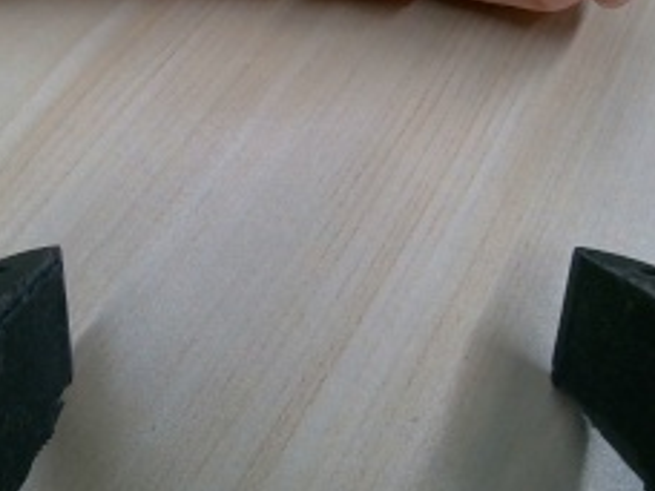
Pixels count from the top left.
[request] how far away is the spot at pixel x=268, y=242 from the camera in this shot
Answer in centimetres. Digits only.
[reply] 11.4
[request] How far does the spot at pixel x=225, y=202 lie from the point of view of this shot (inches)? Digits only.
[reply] 4.6
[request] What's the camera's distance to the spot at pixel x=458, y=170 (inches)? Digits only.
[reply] 4.9
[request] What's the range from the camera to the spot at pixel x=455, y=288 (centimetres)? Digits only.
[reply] 11.3
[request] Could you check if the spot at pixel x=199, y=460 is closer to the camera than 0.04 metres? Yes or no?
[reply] no
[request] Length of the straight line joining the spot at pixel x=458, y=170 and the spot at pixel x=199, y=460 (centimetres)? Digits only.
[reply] 7.3
